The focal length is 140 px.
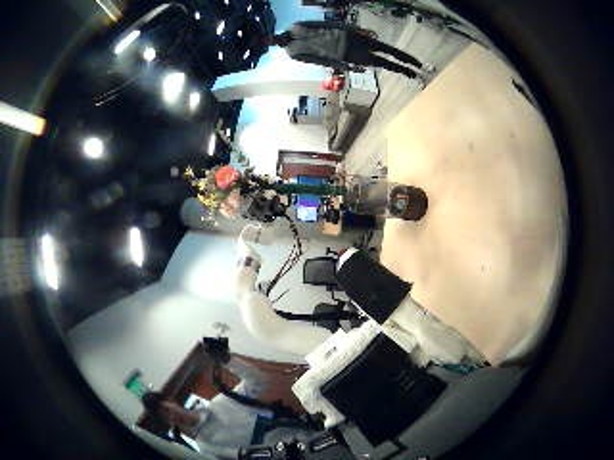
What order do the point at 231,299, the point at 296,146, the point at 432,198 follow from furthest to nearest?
the point at 296,146 > the point at 231,299 > the point at 432,198

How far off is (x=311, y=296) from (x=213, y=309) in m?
1.405

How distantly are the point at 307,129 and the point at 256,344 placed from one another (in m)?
5.062

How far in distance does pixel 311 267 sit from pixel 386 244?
1785mm

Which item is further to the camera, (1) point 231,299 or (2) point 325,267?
(2) point 325,267

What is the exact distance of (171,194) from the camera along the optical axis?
7.623 ft

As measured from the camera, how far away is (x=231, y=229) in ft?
8.250

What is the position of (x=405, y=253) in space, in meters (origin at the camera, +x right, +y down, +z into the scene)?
(0.399, 0.106, 0.477)

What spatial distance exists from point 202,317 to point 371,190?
2.272m

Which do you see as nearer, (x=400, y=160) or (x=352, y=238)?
(x=400, y=160)

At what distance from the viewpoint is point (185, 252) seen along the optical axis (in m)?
2.272

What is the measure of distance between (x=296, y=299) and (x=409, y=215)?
6.489ft

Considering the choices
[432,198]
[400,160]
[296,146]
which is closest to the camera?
[432,198]

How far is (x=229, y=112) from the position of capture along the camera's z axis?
352.7 cm

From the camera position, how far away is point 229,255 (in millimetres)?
2344

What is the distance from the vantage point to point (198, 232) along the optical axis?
2.714m

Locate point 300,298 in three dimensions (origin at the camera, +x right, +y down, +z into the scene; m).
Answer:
(-0.027, 1.056, 1.998)

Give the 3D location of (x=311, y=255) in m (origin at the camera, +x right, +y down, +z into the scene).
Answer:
(0.177, 0.537, 2.607)

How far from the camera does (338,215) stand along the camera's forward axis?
1382 millimetres

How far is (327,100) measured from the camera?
2.677 m

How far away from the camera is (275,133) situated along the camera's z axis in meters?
3.803

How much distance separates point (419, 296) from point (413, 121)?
2.131ft
